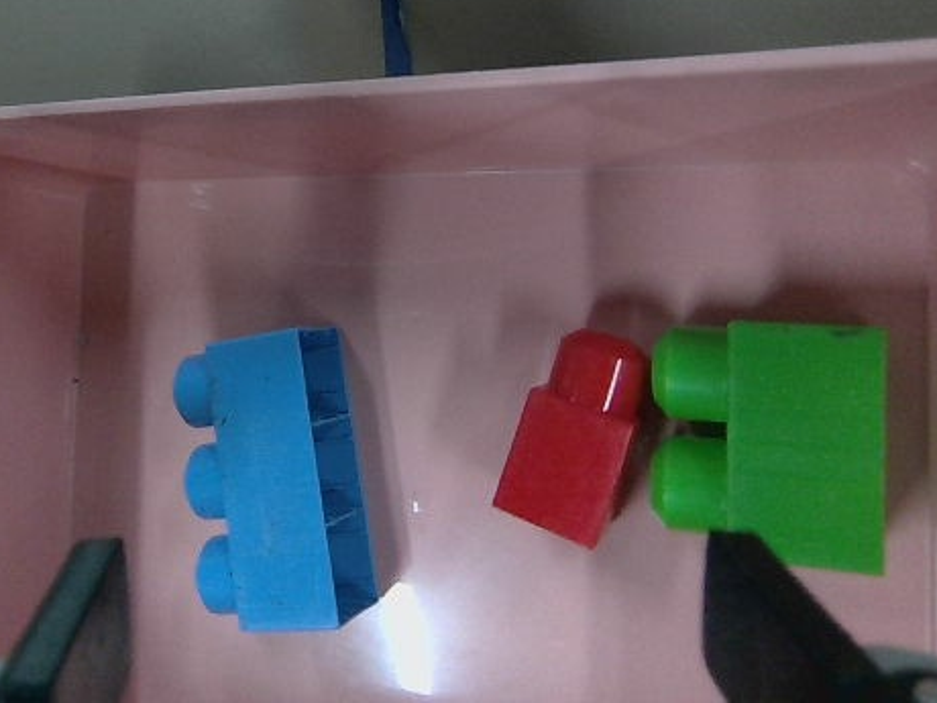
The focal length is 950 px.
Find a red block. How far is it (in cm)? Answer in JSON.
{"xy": [561, 483], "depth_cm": 27.8}
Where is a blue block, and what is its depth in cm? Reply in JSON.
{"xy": [288, 569], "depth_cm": 30.3}
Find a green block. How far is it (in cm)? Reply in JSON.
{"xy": [795, 392], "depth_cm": 24.9}
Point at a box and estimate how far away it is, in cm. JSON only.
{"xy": [47, 253], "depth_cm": 37.0}
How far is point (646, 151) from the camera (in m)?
0.284
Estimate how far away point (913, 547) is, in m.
0.263
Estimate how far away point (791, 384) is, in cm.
24.9
